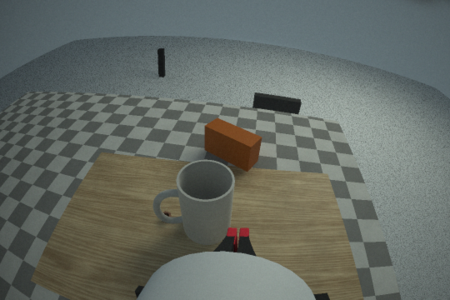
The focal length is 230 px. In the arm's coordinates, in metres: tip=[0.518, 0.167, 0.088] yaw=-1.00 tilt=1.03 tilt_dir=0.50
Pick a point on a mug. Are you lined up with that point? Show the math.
Mug: at (202, 213)
Going straight down, the gripper lands at: (229, 296)
Error right in the image: about -0.041 m
Error up in the image: about 0.074 m
Image right, in the arm's axes = (cos(yaw), sin(yaw)) = (cos(-1.00), sin(-1.00)) = (0.540, -0.841)
Image up, in the arm's axes = (-sin(yaw), cos(yaw)) = (0.841, 0.540)
Move = error right * image right + error up * image up = -0.041 * (0.540, -0.841) + 0.074 * (0.841, 0.540) = (0.040, 0.074) m
New position = tip + move = (0.518, 0.167) + (0.040, 0.074) = (0.558, 0.241) m
Length of the move = sqrt(0.040^2 + 0.074^2) = 0.084 m
Lined up (within 0.02 m)? 0.084 >= 0.02, so no
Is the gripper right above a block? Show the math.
Block: at (232, 143)
Going straight down, the gripper lands at: (229, 296)
Error right in the image: about -0.017 m
Error up in the image: about 0.259 m
Image right, in the arm's axes = (cos(yaw), sin(yaw)) = (cos(-1.00), sin(-1.00)) = (0.540, -0.841)
Image up, in the arm's axes = (-sin(yaw), cos(yaw)) = (0.841, 0.540)
Move = error right * image right + error up * image up = -0.017 * (0.540, -0.841) + 0.259 * (0.841, 0.540) = (0.209, 0.154) m
New position = tip + move = (0.518, 0.167) + (0.209, 0.154) = (0.727, 0.321) m
Length of the move = sqrt(0.209^2 + 0.154^2) = 0.260 m
Lined up (within 0.02 m)? 0.260 >= 0.02, so no
